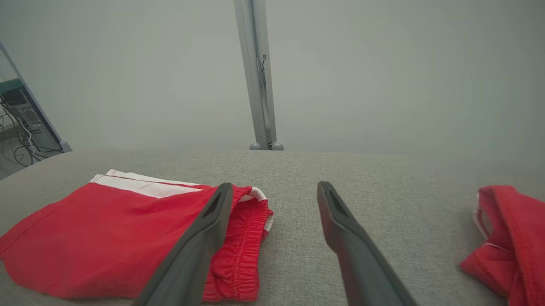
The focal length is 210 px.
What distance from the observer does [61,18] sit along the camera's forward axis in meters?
0.64

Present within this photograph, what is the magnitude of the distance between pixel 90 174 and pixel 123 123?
548mm

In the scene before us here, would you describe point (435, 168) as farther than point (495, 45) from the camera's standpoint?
No

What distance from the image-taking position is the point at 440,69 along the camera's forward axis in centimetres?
47.7

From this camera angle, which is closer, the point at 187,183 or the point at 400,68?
the point at 187,183

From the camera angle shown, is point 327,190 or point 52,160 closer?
point 327,190

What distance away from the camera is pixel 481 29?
41.6cm

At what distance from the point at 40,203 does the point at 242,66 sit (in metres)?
0.53

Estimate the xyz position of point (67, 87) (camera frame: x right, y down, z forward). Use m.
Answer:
(-0.798, -0.325, 0.794)

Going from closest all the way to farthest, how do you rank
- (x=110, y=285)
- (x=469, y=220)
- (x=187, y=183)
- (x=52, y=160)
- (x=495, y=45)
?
(x=110, y=285) < (x=469, y=220) < (x=187, y=183) < (x=495, y=45) < (x=52, y=160)

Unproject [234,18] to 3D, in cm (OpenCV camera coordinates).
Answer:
(-9.4, -38.8, 52.9)

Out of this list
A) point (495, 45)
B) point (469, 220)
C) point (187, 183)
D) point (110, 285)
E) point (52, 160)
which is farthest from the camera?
point (52, 160)

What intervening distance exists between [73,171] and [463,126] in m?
0.91

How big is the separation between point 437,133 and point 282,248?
589mm

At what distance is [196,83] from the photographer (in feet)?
2.15

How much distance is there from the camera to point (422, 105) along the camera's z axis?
530mm

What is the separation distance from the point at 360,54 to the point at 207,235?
582 mm

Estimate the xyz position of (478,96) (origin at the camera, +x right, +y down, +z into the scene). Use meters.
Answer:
(0.500, -0.178, 0.483)

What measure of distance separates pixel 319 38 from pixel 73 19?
775mm

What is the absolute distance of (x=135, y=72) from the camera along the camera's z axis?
2.250ft

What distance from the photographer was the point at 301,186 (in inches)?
11.42

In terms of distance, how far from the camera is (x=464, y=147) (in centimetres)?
55.4

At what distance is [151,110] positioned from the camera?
0.76 metres
